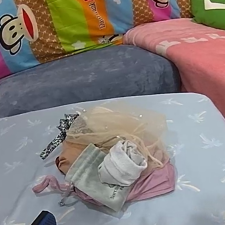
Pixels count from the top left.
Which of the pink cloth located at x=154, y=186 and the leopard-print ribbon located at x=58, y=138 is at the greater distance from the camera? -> My answer is the leopard-print ribbon.
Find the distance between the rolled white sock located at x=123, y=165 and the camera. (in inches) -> Depth: 11.0 inches.
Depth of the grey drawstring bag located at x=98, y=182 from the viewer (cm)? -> Roughly 30.3 centimeters.
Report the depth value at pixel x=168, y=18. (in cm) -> 114.3 centimeters from the camera.
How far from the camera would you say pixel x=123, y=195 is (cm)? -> Somewhere near 29.0 centimeters.
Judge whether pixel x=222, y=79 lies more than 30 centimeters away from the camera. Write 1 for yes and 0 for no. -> 1
